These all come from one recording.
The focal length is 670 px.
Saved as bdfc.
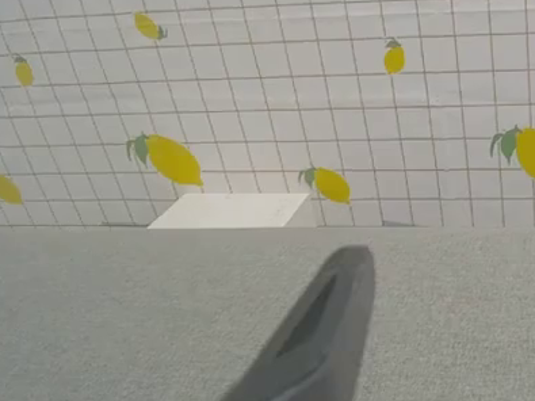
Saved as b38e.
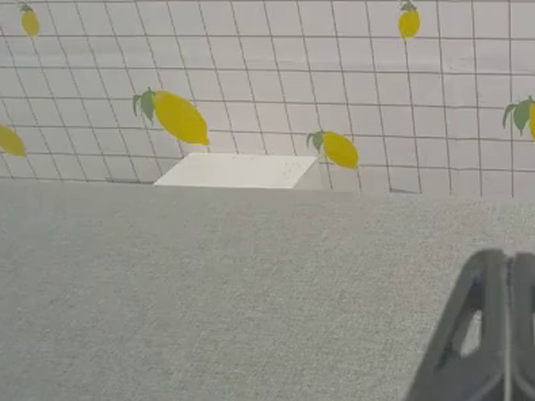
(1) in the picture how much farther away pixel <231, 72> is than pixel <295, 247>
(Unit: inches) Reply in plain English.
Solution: How much farther pixel <231, 72> is than pixel <295, 247> from the camera: 25.3 inches.
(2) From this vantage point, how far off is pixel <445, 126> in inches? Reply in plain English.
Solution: From where the picture was taken, pixel <445, 126> is about 38.7 inches away.
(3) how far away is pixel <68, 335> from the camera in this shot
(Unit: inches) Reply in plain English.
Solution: By my estimate, pixel <68, 335> is 16.2 inches from the camera.
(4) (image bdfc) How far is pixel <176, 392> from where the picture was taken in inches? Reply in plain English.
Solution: Along the camera's viewing axis, pixel <176, 392> is 15.2 inches out.
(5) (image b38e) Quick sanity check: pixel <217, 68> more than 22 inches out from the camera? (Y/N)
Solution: Y
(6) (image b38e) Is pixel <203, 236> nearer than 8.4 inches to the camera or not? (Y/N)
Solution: N
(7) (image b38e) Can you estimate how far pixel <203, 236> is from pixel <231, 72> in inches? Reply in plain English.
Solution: The direct distance between pixel <231, 72> and pixel <203, 236> works out to 25.3 inches.
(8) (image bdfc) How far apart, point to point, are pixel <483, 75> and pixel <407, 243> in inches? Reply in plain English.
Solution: The 3D distance between pixel <483, 75> and pixel <407, 243> comes to 20.3 inches.
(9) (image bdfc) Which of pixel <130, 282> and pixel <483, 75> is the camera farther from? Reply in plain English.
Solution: Between pixel <130, 282> and pixel <483, 75>, the greater distance from the camera belongs to pixel <483, 75>.
